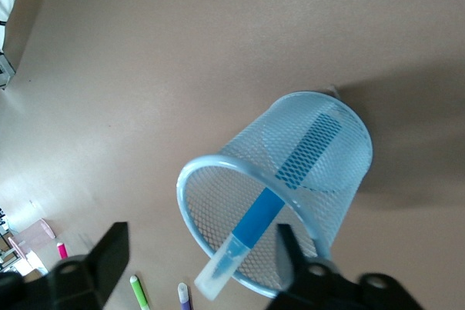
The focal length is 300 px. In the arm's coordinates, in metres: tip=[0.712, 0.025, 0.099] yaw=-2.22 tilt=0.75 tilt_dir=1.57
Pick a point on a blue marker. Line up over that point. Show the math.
Blue marker: pixel (266, 211)
Going straight down, the gripper lands at: (287, 147)
Gap right in the picture ~ 0.023 m (measured parallel to the ground, though from here the point appears left of the landing spot)
Gap up in the picture ~ 0.010 m (measured parallel to the ground, though from here the point appears below the landing spot)
Picture right, in the arm's axes = (cos(yaw), sin(yaw)) = (cos(-2.22), sin(-2.22)) = (-0.605, -0.797)
Picture up, in the arm's axes = (-sin(yaw), cos(yaw)) = (0.797, -0.605)
Move = gap right * picture right + gap up * picture up = 0.023 * (-0.605, -0.797) + 0.010 * (0.797, -0.605) = (-0.006, -0.024) m
Goal = tip + move = (0.712, 0.025) + (-0.006, -0.024) = (0.706, 0.001) m
Length of the move = sqrt((-0.006)**2 + (-0.024)**2) = 0.025 m
Lined up to begin with (within 0.02 m)? 0.025 >= 0.02, so no
